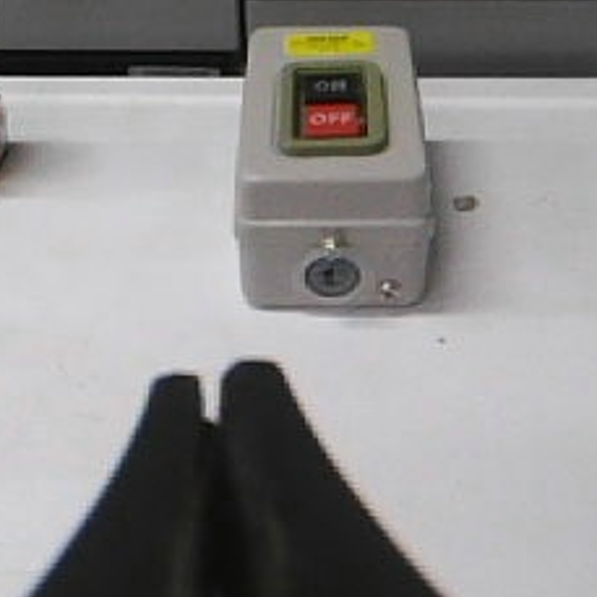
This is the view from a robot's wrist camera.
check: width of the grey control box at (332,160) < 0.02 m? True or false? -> False
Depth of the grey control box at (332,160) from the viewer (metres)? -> 0.376 m
